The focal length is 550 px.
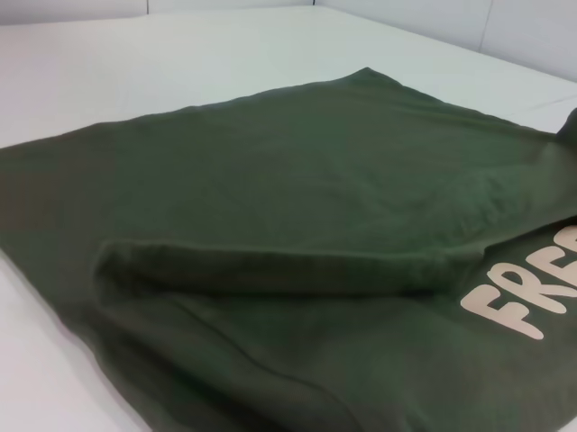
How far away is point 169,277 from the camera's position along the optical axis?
0.965 ft

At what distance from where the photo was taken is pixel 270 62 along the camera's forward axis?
2.420 ft

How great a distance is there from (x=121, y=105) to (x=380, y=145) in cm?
25.8

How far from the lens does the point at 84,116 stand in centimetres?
51.4

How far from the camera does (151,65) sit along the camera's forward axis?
674 mm

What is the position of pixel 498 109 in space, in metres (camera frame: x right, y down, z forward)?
(0.255, -0.131, 0.655)

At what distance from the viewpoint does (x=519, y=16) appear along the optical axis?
849 millimetres

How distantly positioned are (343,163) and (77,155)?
21.8 centimetres

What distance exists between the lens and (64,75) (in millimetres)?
612

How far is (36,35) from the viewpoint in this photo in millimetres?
734

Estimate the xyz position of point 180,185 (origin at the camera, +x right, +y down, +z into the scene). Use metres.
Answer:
(-0.076, -0.025, 0.412)

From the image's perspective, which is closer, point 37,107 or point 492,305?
point 492,305

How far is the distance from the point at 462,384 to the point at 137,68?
0.535 m

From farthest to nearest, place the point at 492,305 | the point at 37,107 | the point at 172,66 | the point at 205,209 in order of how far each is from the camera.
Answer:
the point at 172,66 → the point at 37,107 → the point at 205,209 → the point at 492,305

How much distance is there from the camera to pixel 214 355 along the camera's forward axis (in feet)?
0.841

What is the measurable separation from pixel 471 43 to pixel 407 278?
28.82 inches

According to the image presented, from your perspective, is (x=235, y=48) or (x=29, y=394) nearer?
(x=29, y=394)

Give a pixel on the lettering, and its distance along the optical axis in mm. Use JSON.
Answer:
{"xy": [531, 297], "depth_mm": 328}
